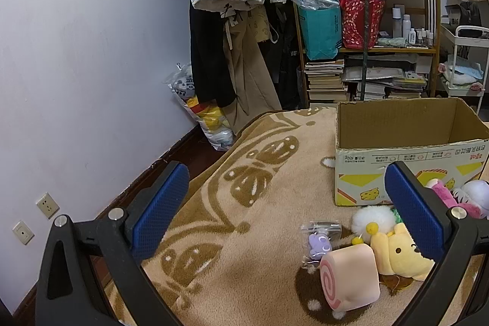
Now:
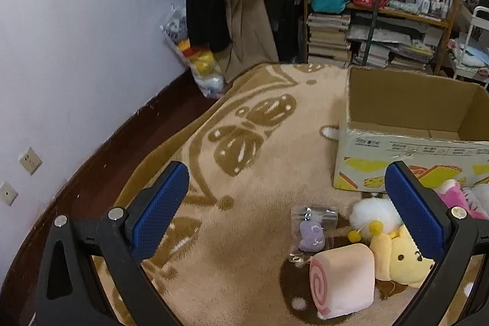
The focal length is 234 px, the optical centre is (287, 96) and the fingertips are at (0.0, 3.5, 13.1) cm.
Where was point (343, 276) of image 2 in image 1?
[348, 271]
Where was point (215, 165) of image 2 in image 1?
[232, 199]
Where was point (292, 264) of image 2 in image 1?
[305, 270]
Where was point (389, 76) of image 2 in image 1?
[374, 104]
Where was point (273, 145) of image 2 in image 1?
[281, 178]
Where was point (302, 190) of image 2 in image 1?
[309, 210]
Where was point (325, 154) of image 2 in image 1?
[326, 180]
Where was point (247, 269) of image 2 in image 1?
[265, 279]
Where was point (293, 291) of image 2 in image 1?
[308, 294]
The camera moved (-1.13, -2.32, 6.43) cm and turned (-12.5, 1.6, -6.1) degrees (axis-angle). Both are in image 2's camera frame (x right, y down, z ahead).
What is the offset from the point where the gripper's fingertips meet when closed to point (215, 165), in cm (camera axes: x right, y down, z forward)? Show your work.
Match in image 1: (232, 199)
Lens distortion: too large to triangulate
Depth by eye ≈ 34.4 cm
Right of the camera ≈ -11.2 cm
Down from the camera ≈ 10.9 cm
Offset = (right, down, depth) - fingertips = (-11.2, 10.9, 34.4) - (0.0, 3.5, 13.1) = (-11.2, 7.4, 21.3) cm
Between the fingers? no
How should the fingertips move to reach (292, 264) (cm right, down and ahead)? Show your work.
Match in image 1: (305, 270)
Lens distortion: too large to triangulate
Depth by eye ≈ 21.8 cm
Right of the camera ≈ 0.6 cm
Down from the camera ≈ 19.4 cm
Offset = (right, down, depth) - fingertips = (0.6, 19.4, 21.8) - (0.0, 3.5, 13.1) = (0.6, 15.9, 8.7) cm
Between the fingers? no
